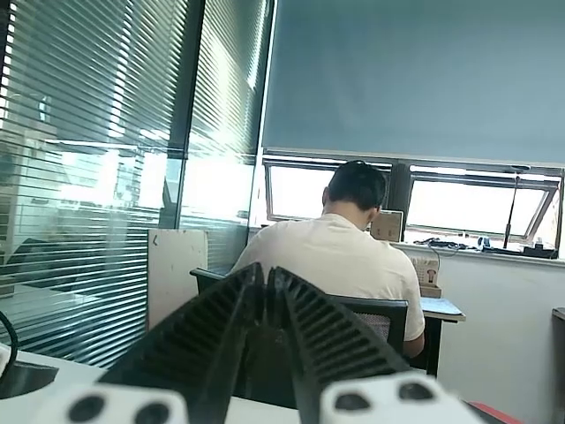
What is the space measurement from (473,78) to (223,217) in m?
1.51

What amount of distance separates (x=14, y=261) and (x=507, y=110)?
2217 millimetres

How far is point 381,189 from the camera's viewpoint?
3.562ft

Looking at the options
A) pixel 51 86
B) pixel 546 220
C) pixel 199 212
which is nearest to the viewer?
pixel 51 86

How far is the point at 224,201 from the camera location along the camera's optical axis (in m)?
1.75

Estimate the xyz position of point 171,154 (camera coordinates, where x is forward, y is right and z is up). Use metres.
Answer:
(1.375, -0.416, 0.201)

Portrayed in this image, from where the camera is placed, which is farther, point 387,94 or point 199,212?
point 387,94

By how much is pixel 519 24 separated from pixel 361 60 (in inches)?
32.59

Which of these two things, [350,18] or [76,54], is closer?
[76,54]

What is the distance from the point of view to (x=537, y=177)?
2093 mm

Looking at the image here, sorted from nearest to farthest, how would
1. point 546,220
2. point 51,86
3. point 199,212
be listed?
point 51,86 < point 199,212 < point 546,220

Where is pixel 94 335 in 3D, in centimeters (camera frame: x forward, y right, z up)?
(107.2, -53.2, -32.9)

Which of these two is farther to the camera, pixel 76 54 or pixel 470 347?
pixel 470 347

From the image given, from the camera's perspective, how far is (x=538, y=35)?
2064 millimetres

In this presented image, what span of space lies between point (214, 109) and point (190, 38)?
289mm

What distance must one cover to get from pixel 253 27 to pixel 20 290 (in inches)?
62.33

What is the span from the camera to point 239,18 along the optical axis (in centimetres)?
180.6

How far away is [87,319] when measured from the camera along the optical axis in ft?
3.45

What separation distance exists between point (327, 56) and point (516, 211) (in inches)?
52.64

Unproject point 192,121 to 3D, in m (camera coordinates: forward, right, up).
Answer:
(1.484, -0.374, 0.339)

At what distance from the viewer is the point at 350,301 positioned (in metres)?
0.85

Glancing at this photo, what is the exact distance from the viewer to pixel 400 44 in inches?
86.18

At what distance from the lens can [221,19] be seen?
1645 mm
